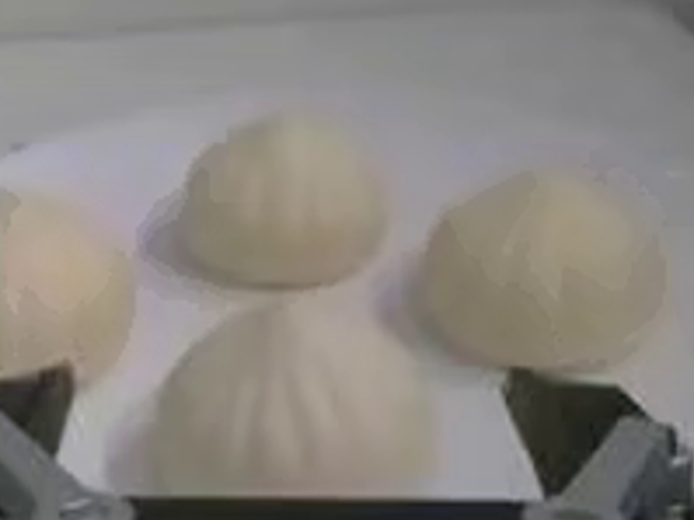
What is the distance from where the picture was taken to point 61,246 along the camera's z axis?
374 millimetres

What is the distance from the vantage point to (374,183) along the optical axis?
0.45 meters

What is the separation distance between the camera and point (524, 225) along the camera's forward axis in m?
0.39

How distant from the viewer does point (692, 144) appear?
0.58 metres

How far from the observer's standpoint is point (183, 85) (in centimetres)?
62.4

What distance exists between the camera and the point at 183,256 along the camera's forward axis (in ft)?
1.49

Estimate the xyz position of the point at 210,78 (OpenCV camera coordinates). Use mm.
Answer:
(-77, -102, 631)

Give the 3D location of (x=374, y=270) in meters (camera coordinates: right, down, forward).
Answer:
(0.010, 0.003, 0.460)

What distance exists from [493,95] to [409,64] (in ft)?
0.19

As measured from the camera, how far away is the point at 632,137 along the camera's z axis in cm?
58.3

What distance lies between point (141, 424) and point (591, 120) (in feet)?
1.05

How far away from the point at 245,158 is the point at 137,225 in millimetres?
68

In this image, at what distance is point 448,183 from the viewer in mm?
507

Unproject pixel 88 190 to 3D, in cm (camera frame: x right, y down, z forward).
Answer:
(-11.1, -3.0, 48.1)

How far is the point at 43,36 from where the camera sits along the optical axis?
658mm
